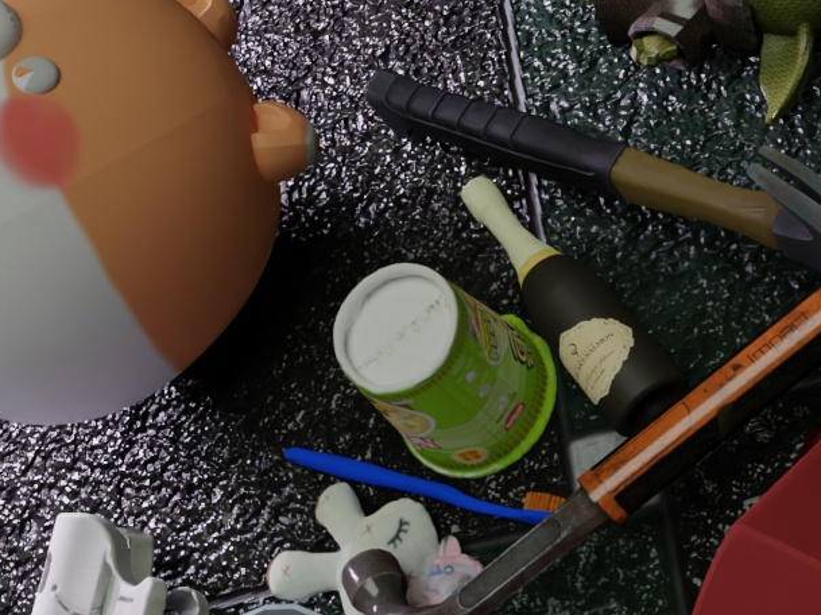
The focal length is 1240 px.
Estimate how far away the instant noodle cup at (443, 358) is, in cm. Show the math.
Edge pixels: (362, 279), (531, 448)
Actual span ≈ 12.7 cm
Span in the image = √((531 − 362)² + (448 − 279)²) = 239 px
Depth = focal length × actual span / span in the image = 1240 × 12.7 / 239 = 65.9 cm
